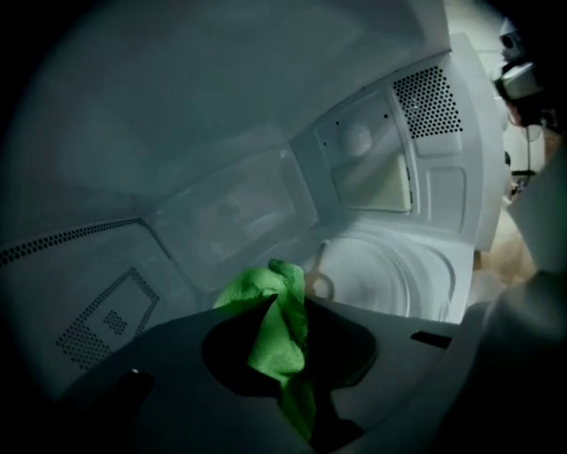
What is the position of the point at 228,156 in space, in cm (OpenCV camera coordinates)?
(-8.7, -10.9, 18.1)

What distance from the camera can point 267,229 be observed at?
10.41 inches

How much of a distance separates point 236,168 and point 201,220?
0.108 metres

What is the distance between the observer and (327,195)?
24.5 centimetres

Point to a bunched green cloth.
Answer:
(275,329)

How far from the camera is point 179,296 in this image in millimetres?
161

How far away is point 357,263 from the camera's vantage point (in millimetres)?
152

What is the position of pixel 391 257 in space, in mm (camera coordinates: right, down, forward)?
(124, 35, 131)

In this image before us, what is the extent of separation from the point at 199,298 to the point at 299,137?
0.338m

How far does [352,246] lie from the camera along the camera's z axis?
0.179 meters

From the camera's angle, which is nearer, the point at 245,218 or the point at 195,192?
the point at 195,192

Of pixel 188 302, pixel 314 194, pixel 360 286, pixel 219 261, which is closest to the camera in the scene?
pixel 360 286

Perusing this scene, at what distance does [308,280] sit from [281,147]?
9.55 inches

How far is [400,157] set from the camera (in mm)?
106

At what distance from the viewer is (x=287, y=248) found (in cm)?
24.9

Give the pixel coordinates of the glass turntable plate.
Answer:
(399, 277)

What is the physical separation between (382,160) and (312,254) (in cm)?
16.0

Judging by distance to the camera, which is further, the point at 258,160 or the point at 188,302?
the point at 258,160

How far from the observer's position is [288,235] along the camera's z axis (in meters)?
0.280
